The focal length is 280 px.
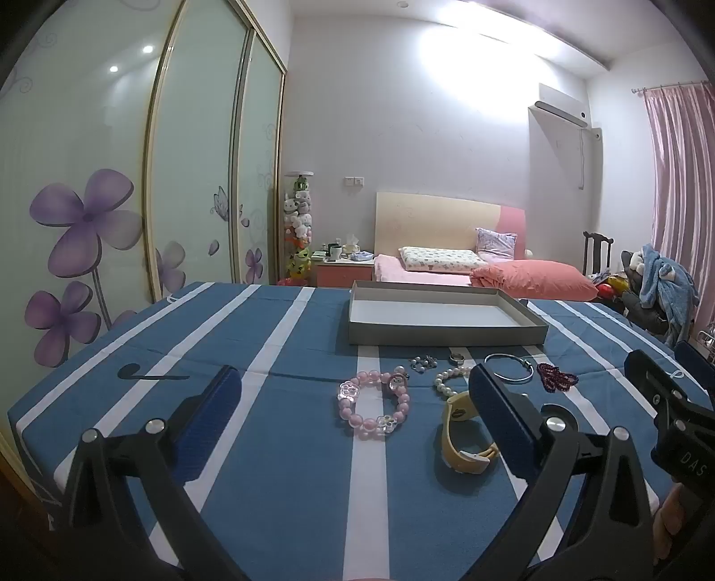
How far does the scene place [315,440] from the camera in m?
0.213

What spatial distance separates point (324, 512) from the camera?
14.4cm

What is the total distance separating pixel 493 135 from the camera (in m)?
2.102

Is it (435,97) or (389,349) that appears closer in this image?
(389,349)

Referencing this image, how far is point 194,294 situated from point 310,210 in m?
1.808

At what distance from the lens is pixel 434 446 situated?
0.680 feet

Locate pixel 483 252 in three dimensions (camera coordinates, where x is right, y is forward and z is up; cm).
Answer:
(111.3, 221.9, 34.0)

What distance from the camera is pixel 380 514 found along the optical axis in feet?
0.472

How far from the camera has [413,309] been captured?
0.517 m

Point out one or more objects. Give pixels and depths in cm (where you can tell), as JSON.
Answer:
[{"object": "silver bangle", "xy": [510, 367]}, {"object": "pink bead bracelet", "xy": [373, 405]}, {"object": "sliding wardrobe", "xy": [134, 179], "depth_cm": 64.1}, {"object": "ring", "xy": [456, 356]}, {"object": "shallow grey box", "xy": [447, 333], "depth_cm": 36.9}, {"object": "cream watch", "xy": [463, 440], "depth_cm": 21.0}]

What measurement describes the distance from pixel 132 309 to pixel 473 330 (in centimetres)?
99.7

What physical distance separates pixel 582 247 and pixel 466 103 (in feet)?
6.742

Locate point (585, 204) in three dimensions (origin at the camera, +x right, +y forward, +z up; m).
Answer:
(2.633, 2.227, 1.009)

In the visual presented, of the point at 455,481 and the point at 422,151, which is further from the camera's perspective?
the point at 422,151

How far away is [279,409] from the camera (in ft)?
0.808

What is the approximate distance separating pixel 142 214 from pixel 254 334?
76.2 centimetres

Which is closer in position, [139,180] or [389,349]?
[389,349]

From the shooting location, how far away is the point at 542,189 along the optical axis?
2222 millimetres
